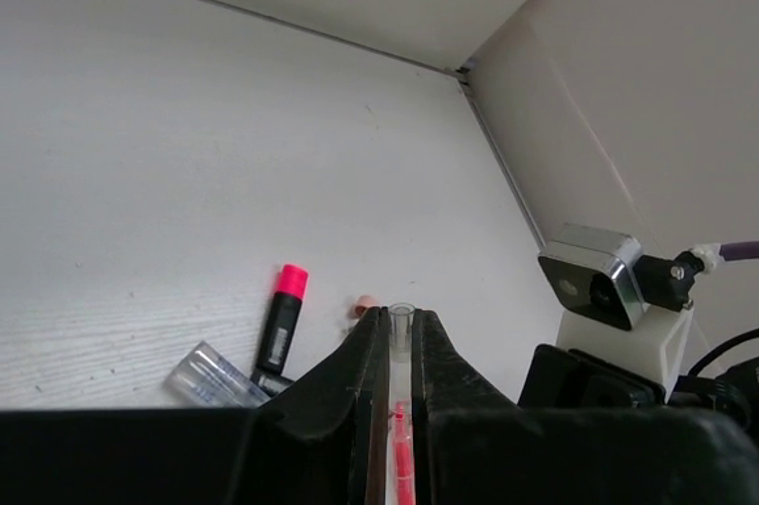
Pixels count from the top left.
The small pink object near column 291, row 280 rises 0.016 m from the tabletop.
